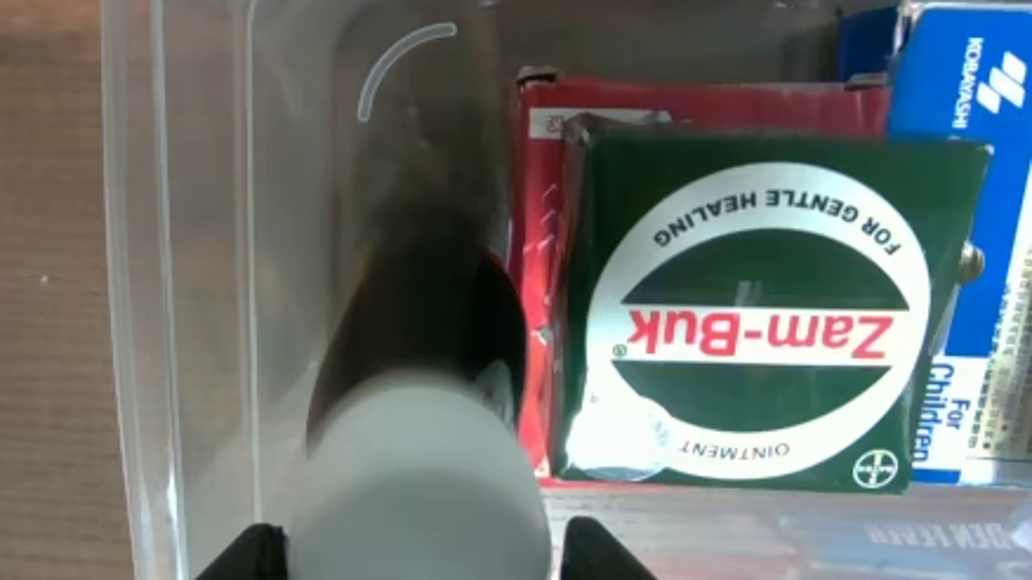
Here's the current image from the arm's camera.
Question: distance from camera to the dark green Zam-Buk box, in inches? Just the number.
Answer: 4.7

Question: How wide do my fingers need to spread to hold the dark green Zam-Buk box, in inches? Just the number.
Answer: 2.4

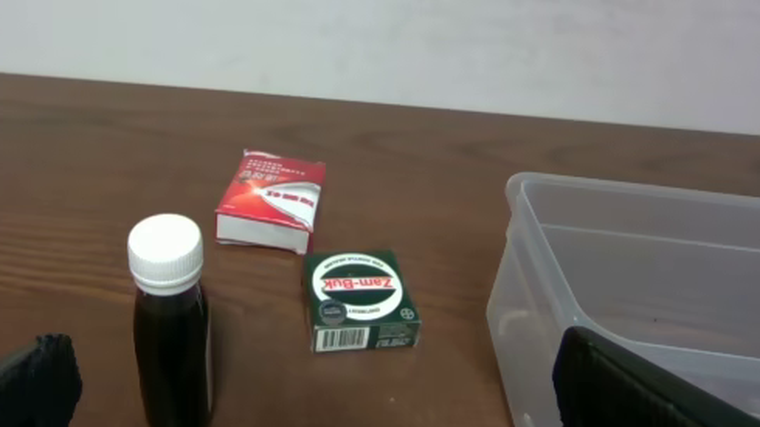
Question: distance from camera to the bottle, in inches? Just the number.
Answer: 8.2

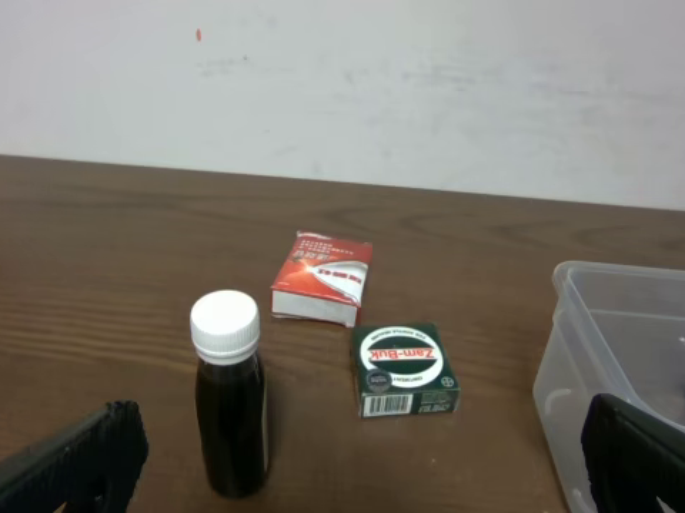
Question: distance from camera to the bottle, in inches? Just the number.
Answer: 8.2

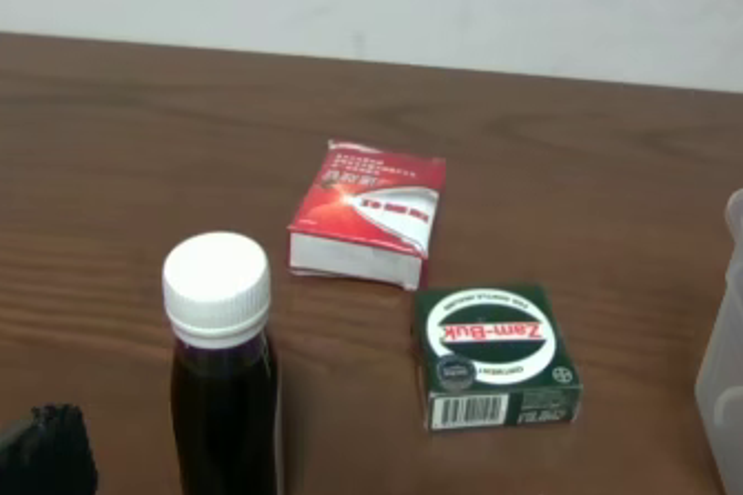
Question: distance from camera to the dark green Zam-Buk box, in inches? Just the number.
Answer: 11.4

